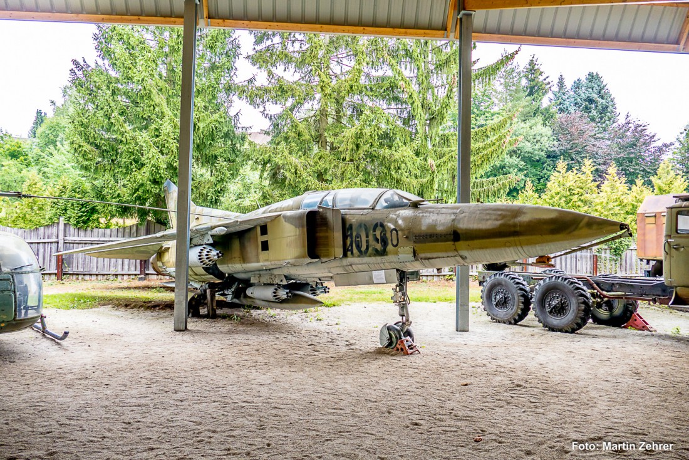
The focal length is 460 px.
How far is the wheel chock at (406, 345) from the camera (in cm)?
653.1
